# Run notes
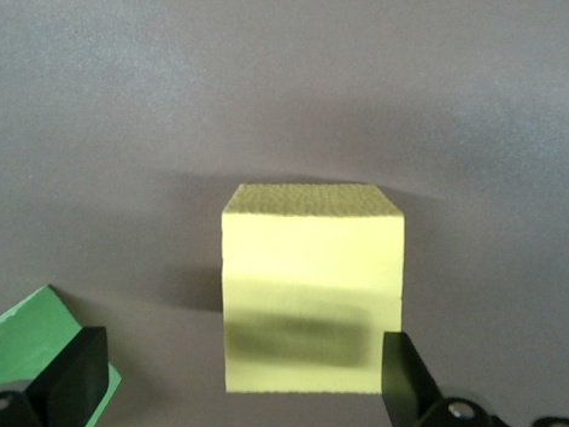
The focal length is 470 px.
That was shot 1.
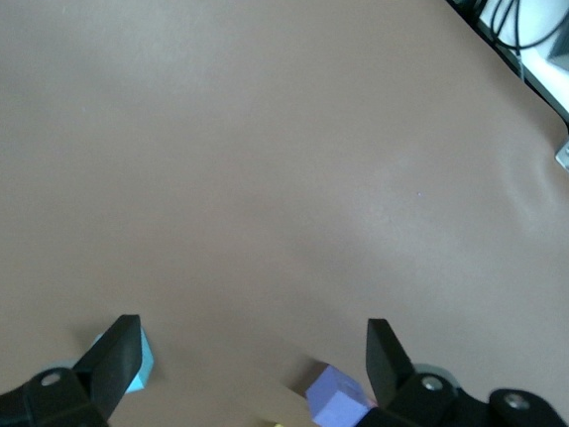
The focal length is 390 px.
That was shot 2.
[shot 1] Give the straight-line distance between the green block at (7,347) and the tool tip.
Roughly 98 mm.
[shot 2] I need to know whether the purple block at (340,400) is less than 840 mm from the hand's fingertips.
Yes.
